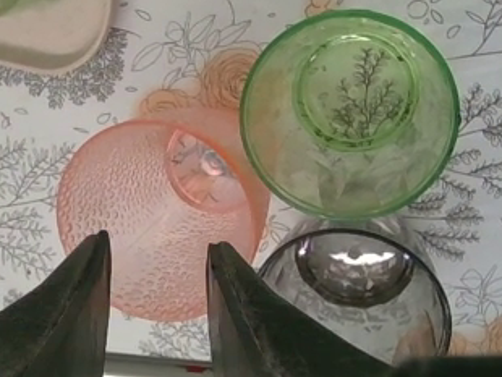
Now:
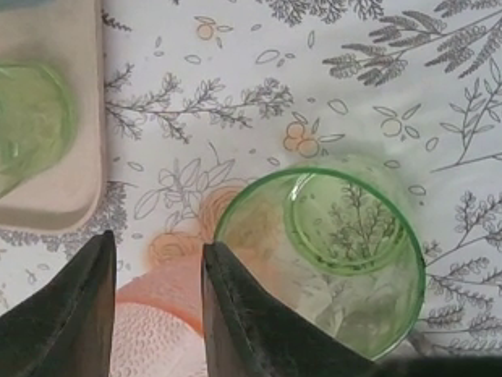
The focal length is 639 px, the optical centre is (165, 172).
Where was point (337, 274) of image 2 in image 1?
[333, 149]
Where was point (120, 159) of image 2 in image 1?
[128, 5]
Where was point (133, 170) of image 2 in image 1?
[140, 19]
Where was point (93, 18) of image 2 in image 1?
out of view
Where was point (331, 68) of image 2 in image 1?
out of view
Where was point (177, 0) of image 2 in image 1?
out of view
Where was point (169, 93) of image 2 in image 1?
out of view
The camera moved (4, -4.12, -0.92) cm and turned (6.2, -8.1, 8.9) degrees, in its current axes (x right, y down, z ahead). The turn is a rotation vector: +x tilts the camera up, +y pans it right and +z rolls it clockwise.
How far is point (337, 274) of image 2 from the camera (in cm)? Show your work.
Match in image 1: (333, 149)
Lens distortion: small
Without the rotation = (333, 149) rotated by (-6.2, 8.1, -8.9) degrees = (433, 184)
Parallax in x = 433 - 337 = 96 px
Pixels from centre = 433 - 165 = 268 px
Depth = (focal length * move right - pixels from centre * move ahead) / parallax = (639 * 4 - 268 * (-0.92)) / 96 = (2556 - (-246.56)) / 96 = 2802.56 / 96 = 29.2 cm
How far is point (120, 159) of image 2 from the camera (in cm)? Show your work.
Match in image 1: (128, 5)
Lens distortion: small
Without the rotation = (128, 5) rotated by (-6.2, 8.1, -8.9) degrees = (198, 78)
Parallax in y = 78 - 159 = -81 px
Pixels from centre = 78 - 172 = -94 px
Depth = (focal length * move down - pixels from centre * move ahead) / parallax = (639 * (-4.12) - (-94) * (-0.92)) / (-81) = (-2632.68 - 86.48) / (-81) = -2719.16 / (-81) = 33.6 cm
